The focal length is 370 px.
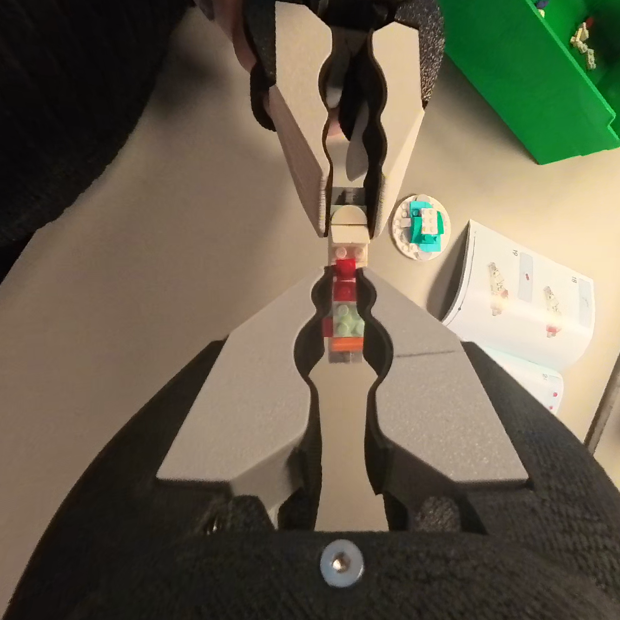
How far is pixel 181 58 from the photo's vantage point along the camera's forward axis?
306 mm

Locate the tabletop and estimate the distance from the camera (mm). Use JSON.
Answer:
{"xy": [141, 292], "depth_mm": 309}

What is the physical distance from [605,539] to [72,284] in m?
0.334

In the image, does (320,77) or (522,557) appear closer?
(522,557)

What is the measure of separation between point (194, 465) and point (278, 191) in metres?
0.291

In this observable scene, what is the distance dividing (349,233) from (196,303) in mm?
199

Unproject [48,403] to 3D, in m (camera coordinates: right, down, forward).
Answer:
(-0.190, 0.068, 0.299)

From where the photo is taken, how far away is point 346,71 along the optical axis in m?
0.195

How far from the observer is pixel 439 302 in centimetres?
36.9

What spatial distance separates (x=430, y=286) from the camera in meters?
0.366

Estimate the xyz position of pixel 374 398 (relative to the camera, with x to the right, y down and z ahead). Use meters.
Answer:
(0.014, 0.019, 0.080)

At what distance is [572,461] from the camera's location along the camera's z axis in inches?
2.48

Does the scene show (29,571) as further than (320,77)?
No

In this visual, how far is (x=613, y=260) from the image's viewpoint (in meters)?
0.419

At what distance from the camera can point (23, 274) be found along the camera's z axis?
0.292 metres

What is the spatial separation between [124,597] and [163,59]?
1.152 feet

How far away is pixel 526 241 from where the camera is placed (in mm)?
389
